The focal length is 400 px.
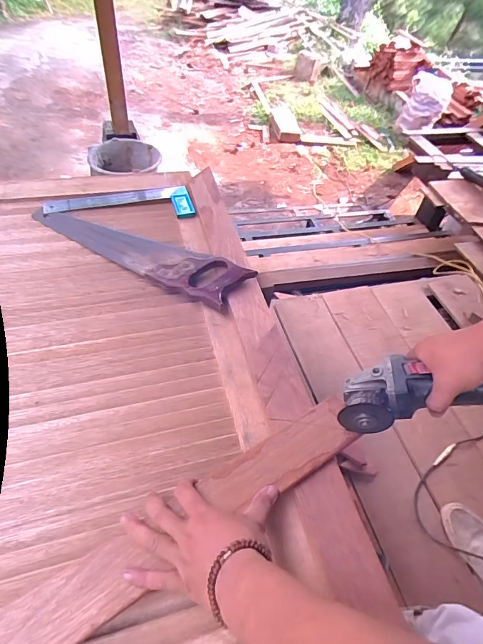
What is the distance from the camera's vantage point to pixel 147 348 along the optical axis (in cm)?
62.6

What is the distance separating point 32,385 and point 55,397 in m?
0.04

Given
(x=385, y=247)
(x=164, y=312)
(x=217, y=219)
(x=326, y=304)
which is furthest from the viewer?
(x=385, y=247)

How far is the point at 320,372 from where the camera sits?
120.2 centimetres

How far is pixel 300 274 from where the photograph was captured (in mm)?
1634

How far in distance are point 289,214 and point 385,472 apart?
79.87 inches

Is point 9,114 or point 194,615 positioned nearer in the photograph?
point 194,615

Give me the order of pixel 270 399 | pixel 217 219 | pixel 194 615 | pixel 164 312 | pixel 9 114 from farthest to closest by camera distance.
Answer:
1. pixel 9 114
2. pixel 217 219
3. pixel 164 312
4. pixel 270 399
5. pixel 194 615

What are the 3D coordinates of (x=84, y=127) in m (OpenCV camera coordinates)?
(-1.000, -1.235, 2.530)

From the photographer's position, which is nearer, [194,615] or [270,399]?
[194,615]

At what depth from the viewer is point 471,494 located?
102.6 centimetres

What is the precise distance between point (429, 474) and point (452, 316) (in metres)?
0.66

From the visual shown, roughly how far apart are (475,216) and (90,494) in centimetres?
195.8

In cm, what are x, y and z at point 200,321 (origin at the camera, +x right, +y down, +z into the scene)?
(-7.0, -0.1, 67.6)

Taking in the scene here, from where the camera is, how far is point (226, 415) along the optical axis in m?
0.57

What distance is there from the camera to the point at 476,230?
69.23 inches

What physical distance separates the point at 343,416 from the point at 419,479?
0.69 m

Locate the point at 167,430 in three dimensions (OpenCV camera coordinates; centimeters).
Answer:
(-10.2, 14.9, 54.6)

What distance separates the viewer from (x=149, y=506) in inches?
17.13

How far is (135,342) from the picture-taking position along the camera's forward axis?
63.1 centimetres

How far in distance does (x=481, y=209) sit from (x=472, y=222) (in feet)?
0.44

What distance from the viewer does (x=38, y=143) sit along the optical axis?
2386mm
